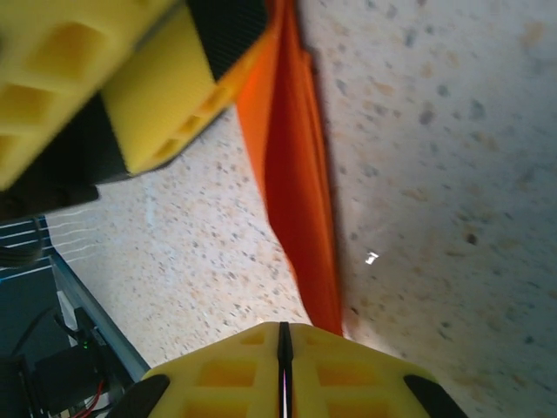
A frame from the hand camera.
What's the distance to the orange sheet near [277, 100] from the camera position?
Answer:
Approximately 0.097 m.
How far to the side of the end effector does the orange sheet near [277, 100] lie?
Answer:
Left: 0.002 m.
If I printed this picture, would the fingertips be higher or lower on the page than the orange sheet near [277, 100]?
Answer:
Lower.
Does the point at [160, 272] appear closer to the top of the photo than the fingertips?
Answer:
Yes.
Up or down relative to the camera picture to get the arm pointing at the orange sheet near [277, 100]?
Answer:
Up.
